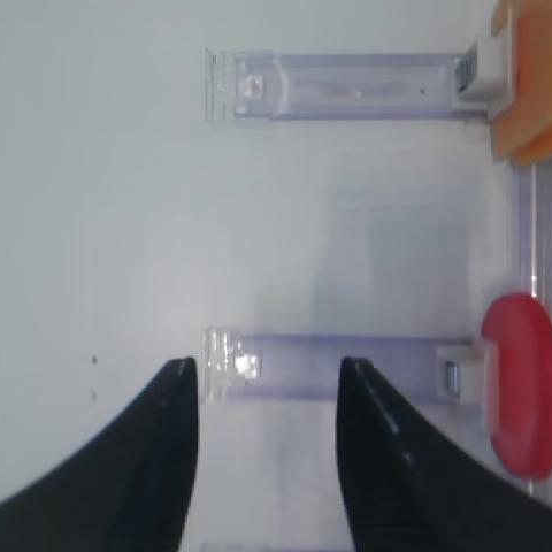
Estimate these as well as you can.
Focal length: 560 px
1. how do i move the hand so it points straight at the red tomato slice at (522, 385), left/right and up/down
11.1 centimeters right; 7.3 centimeters down
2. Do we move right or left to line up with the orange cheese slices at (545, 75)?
Right
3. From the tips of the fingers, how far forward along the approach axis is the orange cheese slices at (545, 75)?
~14.5 centimeters
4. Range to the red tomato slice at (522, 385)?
~24.5 centimeters
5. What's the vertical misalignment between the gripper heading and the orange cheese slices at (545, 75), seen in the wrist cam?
5.2 centimeters up
